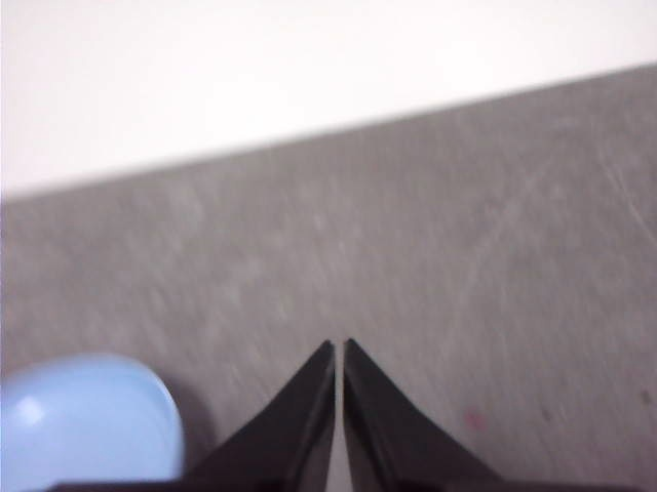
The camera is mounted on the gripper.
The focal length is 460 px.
For this image, determine the depth of the spot at (228, 89).

65.7 centimeters

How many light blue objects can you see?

I can see one light blue object.

Work out how far the spot at (489, 85) is from the camera's viewpoint.

63.8 centimeters

Quick one: depth of the blue plate @ (87, 419)?

30.2 centimeters

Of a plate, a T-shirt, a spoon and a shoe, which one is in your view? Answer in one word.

Plate

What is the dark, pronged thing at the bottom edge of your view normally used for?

Gripping and picking up objects

Has the spot at (628, 230) got more than 71 centimeters of space between it and the camera? Return a boolean.

false

